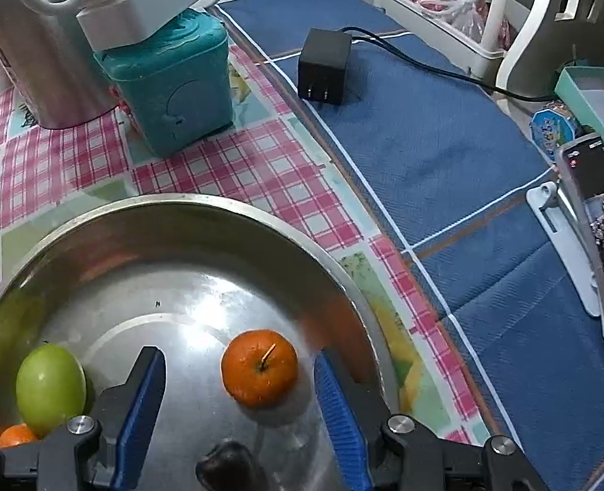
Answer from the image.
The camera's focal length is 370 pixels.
The 3D distance between the spot at (x=449, y=130) and the spot at (x=92, y=29) comes to twenty-seven centimetres.
The spot at (x=184, y=327) lies at a distance from the spot at (x=381, y=303) of about eleven centimetres.
The distance between the lens and the spot at (x=92, y=29) is sixteen centimetres.
Between the spot at (x=449, y=130) and the spot at (x=381, y=303), the greater distance from the camera belongs to the spot at (x=449, y=130).
From the lens, the spot at (x=130, y=234) is about nineteen centimetres away.
From the look of it, the spot at (x=446, y=407) is seventeen centimetres from the camera.
From the look of it, the spot at (x=184, y=327) is nineteen centimetres from the camera.
